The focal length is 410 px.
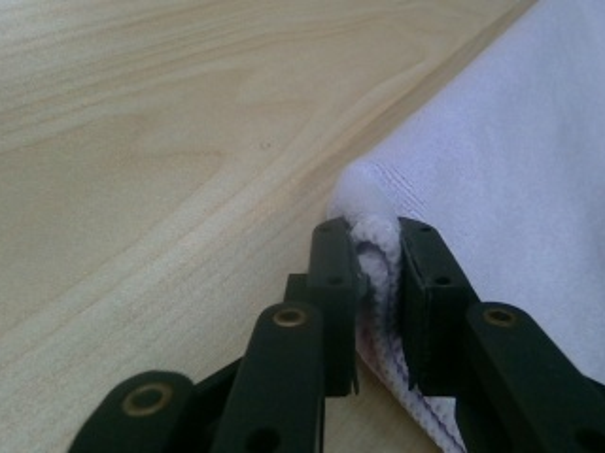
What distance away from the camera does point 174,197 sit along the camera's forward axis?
11.2 cm

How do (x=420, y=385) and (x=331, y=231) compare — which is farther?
(x=331, y=231)

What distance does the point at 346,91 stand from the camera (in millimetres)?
154

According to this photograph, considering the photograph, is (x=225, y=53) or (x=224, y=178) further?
(x=225, y=53)

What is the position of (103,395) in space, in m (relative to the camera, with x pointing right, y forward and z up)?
(-0.041, 0.087, -0.035)

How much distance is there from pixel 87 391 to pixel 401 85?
0.149 meters

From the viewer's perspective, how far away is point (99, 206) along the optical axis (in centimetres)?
10.4

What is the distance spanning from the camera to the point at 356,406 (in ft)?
0.325

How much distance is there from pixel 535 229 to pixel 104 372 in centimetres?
15.6

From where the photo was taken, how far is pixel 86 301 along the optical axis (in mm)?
94

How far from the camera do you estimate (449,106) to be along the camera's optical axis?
0.557 ft

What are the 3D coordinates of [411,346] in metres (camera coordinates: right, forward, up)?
(0.022, 0.082, -0.024)

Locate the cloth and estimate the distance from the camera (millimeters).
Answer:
(377, 248), 92 millimeters

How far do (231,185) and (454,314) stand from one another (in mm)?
72

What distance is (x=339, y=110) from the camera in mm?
148

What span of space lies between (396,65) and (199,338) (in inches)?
5.36

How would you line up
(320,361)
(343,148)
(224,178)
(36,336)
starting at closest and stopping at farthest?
(320,361) < (36,336) < (224,178) < (343,148)

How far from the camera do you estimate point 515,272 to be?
0.142 m
